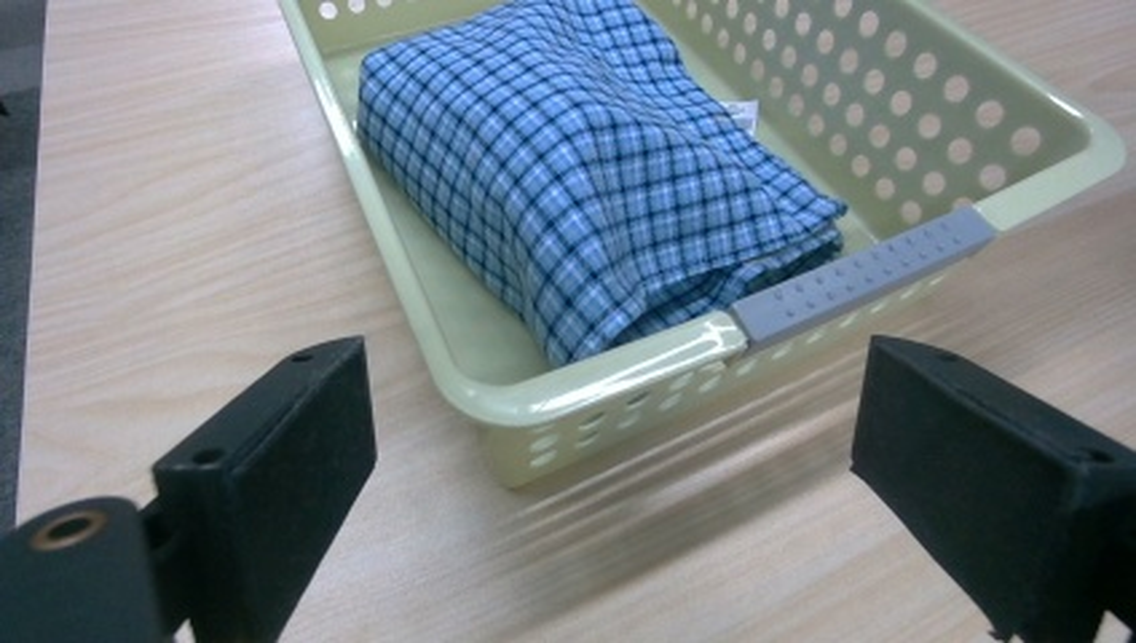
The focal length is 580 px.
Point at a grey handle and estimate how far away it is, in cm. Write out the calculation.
Location: (850, 282)
Endpoints: (856, 254), (875, 299)
Apparent span = √((875 - 856)² + (299 - 254)²) = 49 px
Real span ≈ 1.2 cm
Depth = focal length · real span / apparent span = 580 · 1.2 / 49 = 14.2 cm
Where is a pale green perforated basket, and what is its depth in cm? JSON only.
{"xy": [920, 127], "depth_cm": 22.0}
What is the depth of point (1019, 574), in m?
0.066
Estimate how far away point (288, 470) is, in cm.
7.0
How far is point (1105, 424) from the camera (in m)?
0.212
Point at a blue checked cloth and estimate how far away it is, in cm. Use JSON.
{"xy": [617, 207], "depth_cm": 20.1}
